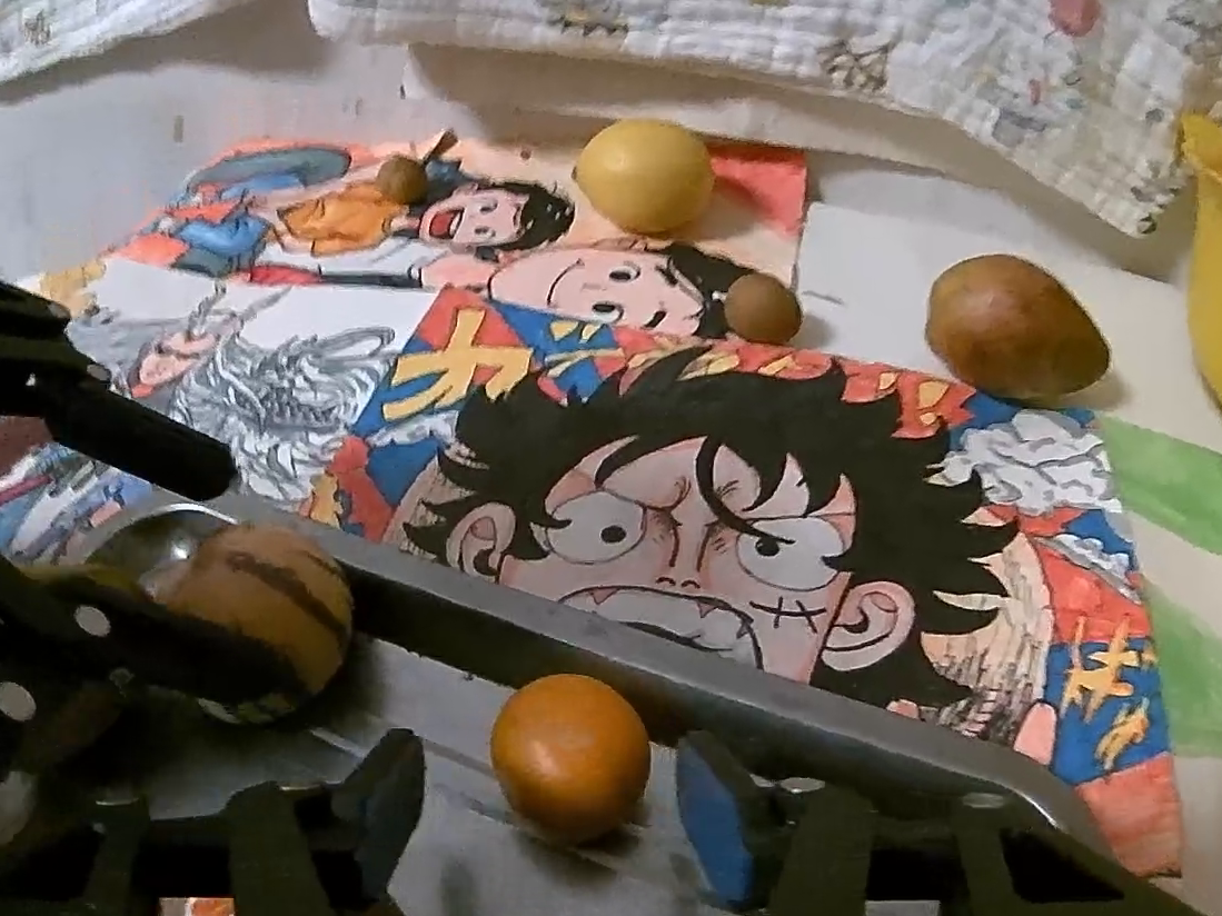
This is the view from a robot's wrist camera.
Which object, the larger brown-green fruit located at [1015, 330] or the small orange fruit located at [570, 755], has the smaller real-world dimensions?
small orange fruit
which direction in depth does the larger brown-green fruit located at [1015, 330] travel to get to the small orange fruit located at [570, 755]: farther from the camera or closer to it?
closer
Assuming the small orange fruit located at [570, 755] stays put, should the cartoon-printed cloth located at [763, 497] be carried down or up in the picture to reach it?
down
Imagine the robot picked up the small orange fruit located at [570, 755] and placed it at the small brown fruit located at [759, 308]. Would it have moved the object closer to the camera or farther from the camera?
farther
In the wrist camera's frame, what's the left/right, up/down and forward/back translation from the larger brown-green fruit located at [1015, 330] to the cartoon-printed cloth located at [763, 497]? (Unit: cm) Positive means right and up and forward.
(-9.7, -6.1, -0.3)
